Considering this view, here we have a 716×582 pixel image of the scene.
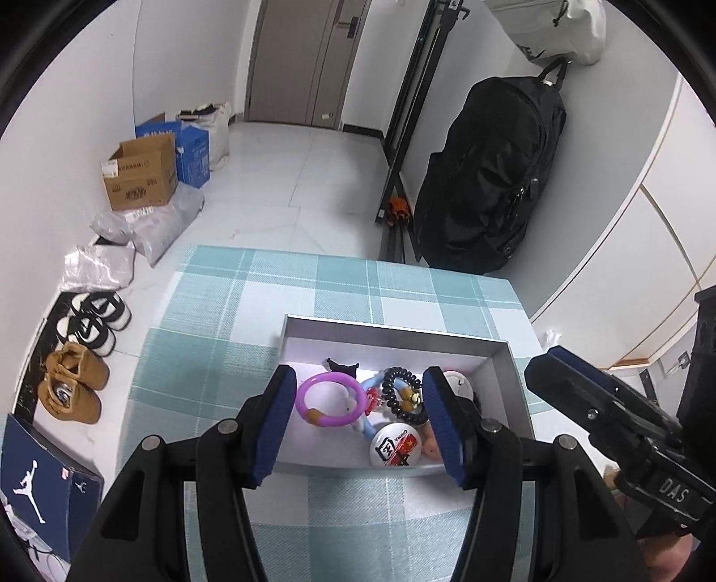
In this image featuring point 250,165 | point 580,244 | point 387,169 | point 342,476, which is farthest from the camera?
point 387,169

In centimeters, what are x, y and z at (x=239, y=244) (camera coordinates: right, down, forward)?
(-42.2, -21.7, 90.3)

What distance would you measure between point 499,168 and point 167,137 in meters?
1.05

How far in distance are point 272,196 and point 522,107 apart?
107.9 centimetres

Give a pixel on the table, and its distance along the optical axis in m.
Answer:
(210, 358), 0.205 m

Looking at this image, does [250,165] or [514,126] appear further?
[250,165]

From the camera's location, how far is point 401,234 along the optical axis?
42.09 inches

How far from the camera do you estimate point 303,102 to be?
5.939ft

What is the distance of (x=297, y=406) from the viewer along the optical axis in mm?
196

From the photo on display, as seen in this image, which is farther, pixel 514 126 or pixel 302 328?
pixel 514 126

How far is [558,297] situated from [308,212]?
987 millimetres

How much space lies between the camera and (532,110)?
28.5 centimetres

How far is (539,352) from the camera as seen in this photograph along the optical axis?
291mm

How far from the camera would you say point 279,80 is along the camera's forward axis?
1630 millimetres

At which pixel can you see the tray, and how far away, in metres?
[503, 372], 0.204 metres

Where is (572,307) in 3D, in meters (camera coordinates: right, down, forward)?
(0.423, 0.005, 0.424)

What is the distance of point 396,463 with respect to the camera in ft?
0.58

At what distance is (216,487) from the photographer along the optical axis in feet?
0.16

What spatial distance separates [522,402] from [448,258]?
38.0cm
